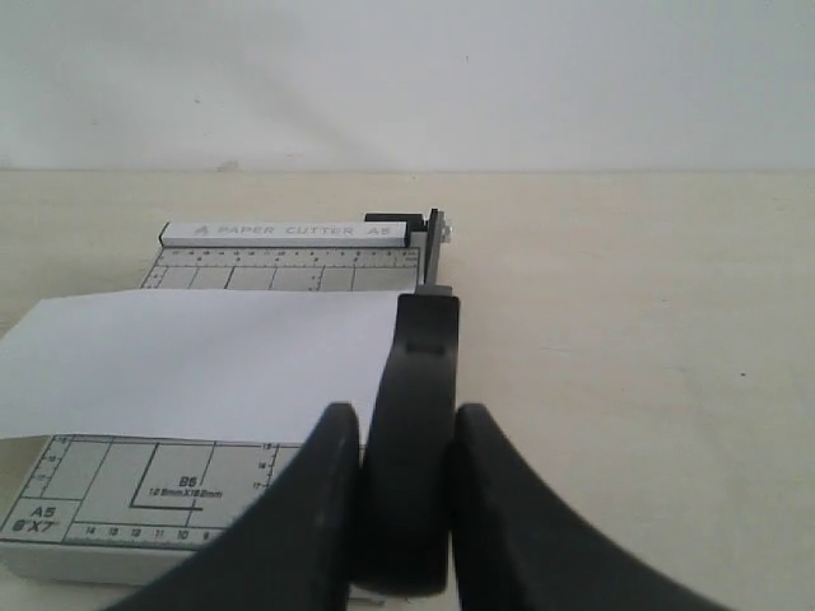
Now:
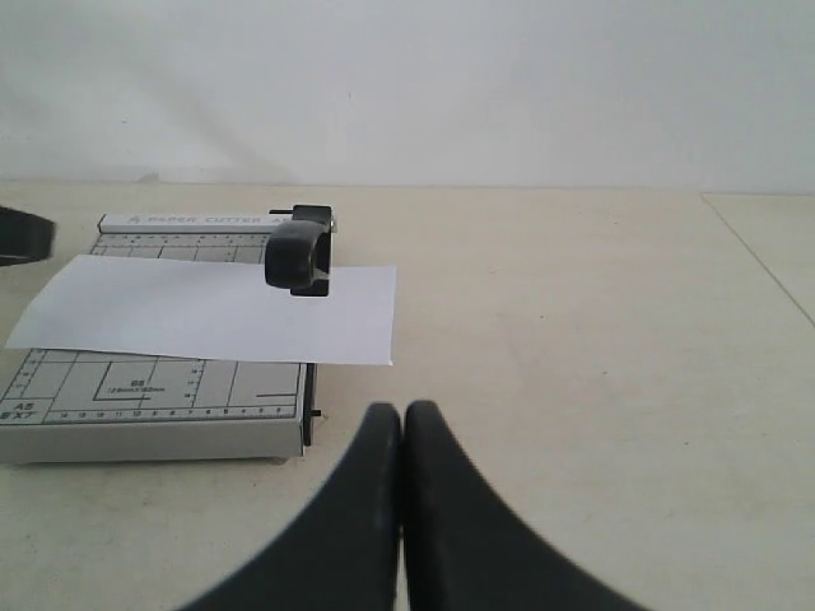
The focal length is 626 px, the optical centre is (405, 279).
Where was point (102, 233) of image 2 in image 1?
[164, 247]
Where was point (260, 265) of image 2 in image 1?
[352, 293]
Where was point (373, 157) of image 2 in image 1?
[495, 137]
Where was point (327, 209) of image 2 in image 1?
[437, 213]
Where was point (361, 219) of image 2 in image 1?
[479, 220]
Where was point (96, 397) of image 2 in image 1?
[133, 503]
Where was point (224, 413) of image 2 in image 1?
hidden
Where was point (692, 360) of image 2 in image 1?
out of view
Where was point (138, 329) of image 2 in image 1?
[195, 392]
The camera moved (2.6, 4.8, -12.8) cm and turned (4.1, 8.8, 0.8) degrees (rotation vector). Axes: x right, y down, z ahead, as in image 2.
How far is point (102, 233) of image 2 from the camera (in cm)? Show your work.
In image 1: (164, 247)
Lens distortion: small
Without the rotation = (164, 247) rotated by (-4.1, -8.8, -0.8) degrees = (46, 296)
Shift in y = 296 - 233 = 63 px
Pixels from centre = 296 - 279 = 17 px
Depth = (focal length * move down - pixels from centre * move ahead) / shift = (626 * 4.8 - 17 * (-12.8)) / 63 = (3004.8 - (-217.6)) / 63 = 3222.4 / 63 = 51.1 cm
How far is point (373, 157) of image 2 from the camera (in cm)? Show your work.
In image 1: (495, 137)
Lens distortion: small
Without the rotation = (495, 137) rotated by (-4.1, -8.8, -0.8) degrees = (396, 184)
Shift in y = 184 - 157 = 27 px
Pixels from centre = 184 - 279 = -95 px
Depth = (focal length * move down - pixels from centre * move ahead) / shift = (626 * 4.8 - (-95) * (-12.8)) / 27 = (3004.8 - 1216) / 27 = 1788.8 / 27 = 66.3 cm
